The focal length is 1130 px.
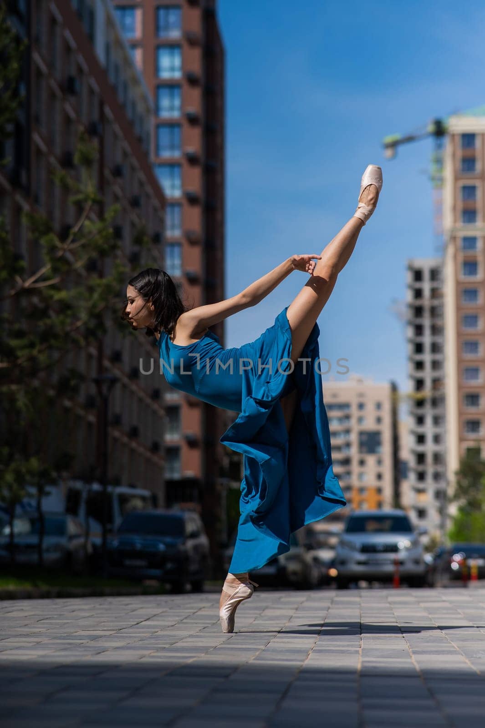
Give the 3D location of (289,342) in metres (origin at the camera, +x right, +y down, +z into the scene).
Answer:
(0.26, -0.12, 6.35)

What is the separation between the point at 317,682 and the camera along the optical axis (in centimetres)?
422

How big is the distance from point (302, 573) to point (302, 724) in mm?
22029

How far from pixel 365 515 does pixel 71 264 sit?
350 inches

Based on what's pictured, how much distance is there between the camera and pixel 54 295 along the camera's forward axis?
16.9 metres

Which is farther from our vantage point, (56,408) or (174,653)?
(56,408)

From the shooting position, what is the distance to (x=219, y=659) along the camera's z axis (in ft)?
16.2

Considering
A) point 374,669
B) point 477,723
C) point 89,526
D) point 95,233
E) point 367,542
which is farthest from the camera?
point 89,526

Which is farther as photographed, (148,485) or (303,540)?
(148,485)

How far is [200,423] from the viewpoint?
7838cm

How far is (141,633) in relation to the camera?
6.31 meters

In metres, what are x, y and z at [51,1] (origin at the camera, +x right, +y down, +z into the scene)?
(-7.04, -13.37, 41.75)

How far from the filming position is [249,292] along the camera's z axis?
6.20 meters

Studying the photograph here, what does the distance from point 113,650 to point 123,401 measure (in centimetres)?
5334

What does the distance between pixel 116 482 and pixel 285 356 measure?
2916 centimetres

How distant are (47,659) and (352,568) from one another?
1743cm

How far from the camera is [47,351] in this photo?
18141 mm

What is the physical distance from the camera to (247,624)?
709cm

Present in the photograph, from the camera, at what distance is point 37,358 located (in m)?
17.7

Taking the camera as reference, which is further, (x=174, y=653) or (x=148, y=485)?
(x=148, y=485)

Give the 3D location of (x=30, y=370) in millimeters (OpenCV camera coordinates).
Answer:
(-3358, 98, 17984)

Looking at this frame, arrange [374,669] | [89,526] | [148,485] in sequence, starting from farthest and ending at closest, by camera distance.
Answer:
[148,485], [89,526], [374,669]

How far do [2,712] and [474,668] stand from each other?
211cm
